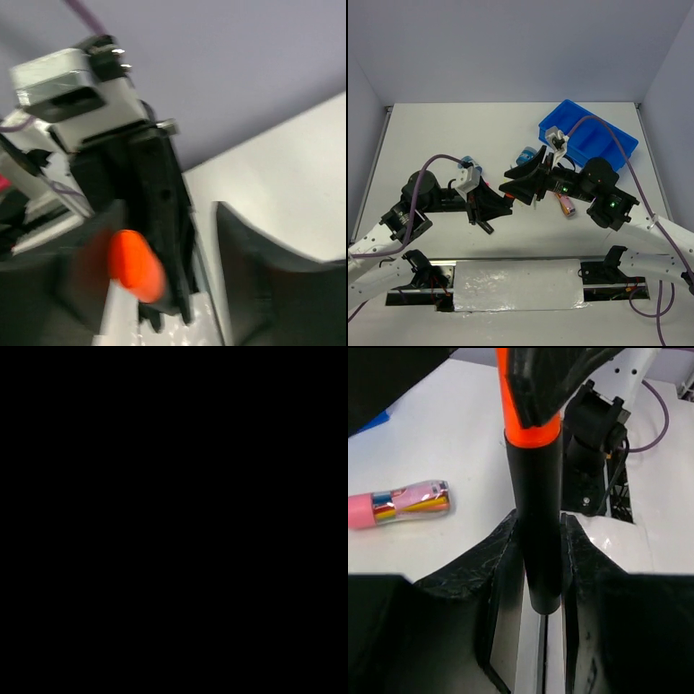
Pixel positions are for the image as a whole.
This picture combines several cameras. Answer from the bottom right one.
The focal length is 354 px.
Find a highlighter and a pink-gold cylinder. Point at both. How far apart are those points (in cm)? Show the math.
Highlighter: at (536, 505), depth ≈ 10.8 cm
Pink-gold cylinder: at (396, 505), depth ≈ 43.7 cm
Offset across the image ≈ 19.6 cm
Depth offset = 43.7 - 10.8 = 32.9 cm
Straight-line distance = sqrt(offset across the image^2 + depth offset^2) = sqrt(19.6^2 + 32.9^2) = 38.3 cm
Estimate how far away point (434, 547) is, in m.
0.451
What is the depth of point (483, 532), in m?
0.479
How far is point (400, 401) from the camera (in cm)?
60.5
